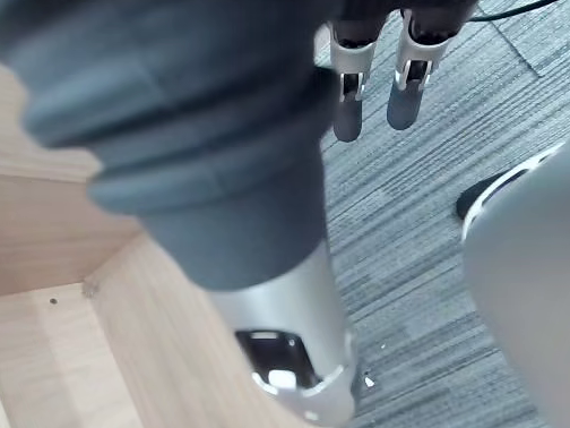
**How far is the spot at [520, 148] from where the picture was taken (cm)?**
51.4 centimeters

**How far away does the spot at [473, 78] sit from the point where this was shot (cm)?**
54.0 centimeters

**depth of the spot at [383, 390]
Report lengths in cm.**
59.7 centimeters

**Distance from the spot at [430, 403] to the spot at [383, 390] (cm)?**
7.6 centimeters

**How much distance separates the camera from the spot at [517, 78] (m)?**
0.516 meters

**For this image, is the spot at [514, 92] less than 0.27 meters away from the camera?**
no

